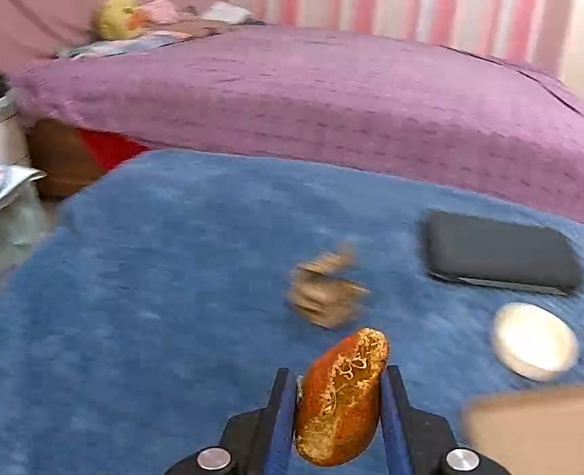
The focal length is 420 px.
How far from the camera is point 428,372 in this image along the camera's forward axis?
0.832ft

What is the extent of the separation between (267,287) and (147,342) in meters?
0.098

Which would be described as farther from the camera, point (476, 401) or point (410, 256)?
point (410, 256)

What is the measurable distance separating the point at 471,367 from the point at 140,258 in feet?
0.874

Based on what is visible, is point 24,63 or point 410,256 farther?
point 24,63

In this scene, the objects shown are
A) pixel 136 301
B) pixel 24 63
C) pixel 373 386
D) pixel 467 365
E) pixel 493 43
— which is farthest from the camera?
pixel 493 43

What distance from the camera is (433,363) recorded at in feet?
0.852

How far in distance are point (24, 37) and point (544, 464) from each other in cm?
183.9

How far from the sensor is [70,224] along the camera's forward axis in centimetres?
36.3

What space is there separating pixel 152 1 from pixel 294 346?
230.6 cm

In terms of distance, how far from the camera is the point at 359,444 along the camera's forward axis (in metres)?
0.100

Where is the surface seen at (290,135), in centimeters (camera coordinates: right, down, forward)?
(-0.5, -24.7, 100.1)

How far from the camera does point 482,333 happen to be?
281 millimetres

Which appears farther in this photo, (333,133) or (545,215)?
(333,133)

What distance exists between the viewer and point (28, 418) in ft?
0.664

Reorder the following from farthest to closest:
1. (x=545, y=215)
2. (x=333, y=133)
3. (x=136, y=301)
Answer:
(x=333, y=133)
(x=545, y=215)
(x=136, y=301)

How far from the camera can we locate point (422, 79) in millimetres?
1146

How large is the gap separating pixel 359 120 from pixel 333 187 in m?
0.571

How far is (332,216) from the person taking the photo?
0.385 metres

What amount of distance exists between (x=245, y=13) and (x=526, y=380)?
2895 millimetres

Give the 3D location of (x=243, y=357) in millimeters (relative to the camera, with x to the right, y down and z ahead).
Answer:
(-32, 75, 257)

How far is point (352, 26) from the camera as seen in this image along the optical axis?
261.7 centimetres

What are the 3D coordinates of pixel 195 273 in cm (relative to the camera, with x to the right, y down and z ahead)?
(-7.5, 2.7, 32.0)
